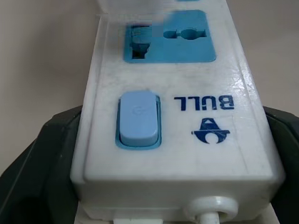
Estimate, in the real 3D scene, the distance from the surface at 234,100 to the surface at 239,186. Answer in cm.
2.6
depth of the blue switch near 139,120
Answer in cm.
7.9
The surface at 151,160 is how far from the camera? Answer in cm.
7.4
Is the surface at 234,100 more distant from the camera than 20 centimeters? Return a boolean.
false
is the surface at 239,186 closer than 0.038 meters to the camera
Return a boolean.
false
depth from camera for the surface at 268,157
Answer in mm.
74
